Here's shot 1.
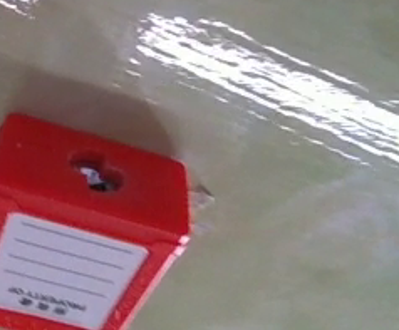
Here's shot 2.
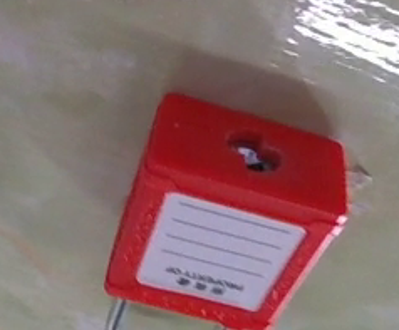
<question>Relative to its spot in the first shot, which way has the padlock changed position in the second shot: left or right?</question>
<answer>right</answer>
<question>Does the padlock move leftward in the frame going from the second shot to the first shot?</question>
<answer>yes</answer>
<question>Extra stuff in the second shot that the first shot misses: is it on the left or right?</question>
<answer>left</answer>
